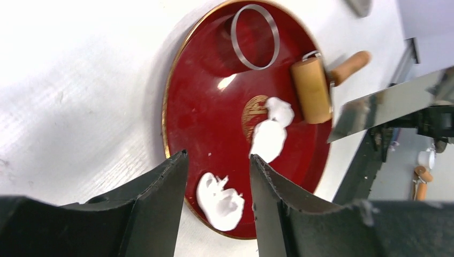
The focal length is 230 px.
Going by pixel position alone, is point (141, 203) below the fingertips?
Yes.
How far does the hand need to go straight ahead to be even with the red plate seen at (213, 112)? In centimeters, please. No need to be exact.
11 cm.
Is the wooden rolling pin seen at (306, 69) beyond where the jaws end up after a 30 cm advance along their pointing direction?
No.
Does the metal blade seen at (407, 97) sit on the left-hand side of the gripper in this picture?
No.
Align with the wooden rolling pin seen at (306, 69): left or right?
Right.
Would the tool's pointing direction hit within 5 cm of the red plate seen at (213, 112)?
No.
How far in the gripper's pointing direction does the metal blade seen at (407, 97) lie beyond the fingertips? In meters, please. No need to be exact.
0.09 m.
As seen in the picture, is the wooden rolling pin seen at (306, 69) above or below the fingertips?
Above.
